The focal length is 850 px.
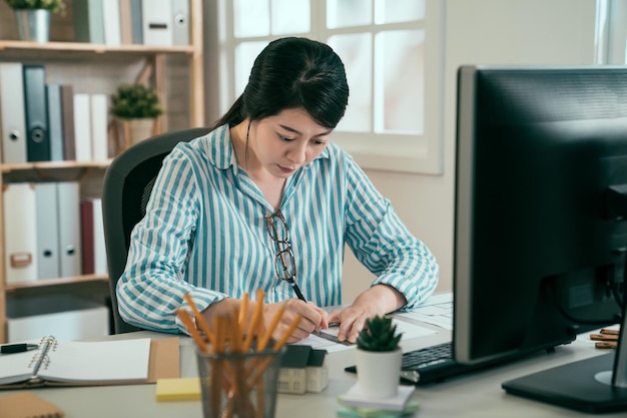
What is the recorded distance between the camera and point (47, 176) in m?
3.53

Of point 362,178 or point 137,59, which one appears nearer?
point 362,178

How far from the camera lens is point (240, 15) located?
3484 mm

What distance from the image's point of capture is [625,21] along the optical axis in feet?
6.93

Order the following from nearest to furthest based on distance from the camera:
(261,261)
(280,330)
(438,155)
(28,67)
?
(280,330) < (261,261) < (438,155) < (28,67)

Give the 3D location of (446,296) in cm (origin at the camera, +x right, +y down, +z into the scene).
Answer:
(28, 18, 180)

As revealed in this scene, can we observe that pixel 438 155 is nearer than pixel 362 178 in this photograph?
No

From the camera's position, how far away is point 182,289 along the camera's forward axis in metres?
1.47

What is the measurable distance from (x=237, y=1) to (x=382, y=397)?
2719mm

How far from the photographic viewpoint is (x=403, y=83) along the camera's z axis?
2791 millimetres

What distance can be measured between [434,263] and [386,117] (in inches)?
46.8

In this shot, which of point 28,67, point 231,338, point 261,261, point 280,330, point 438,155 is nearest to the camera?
point 231,338

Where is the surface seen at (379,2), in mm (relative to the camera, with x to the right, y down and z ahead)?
(220, -690, 2840)

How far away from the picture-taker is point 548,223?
993 millimetres

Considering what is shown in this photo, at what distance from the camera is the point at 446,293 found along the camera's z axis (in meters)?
1.85

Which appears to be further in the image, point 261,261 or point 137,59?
point 137,59

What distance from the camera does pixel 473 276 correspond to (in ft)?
3.00

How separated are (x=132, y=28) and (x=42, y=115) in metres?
0.51

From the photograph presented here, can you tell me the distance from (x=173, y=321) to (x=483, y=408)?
59cm

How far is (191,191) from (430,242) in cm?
113

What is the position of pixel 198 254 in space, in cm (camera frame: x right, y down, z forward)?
(-23, 9, 170)

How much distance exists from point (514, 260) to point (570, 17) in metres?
1.41

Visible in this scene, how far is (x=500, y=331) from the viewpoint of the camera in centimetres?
96
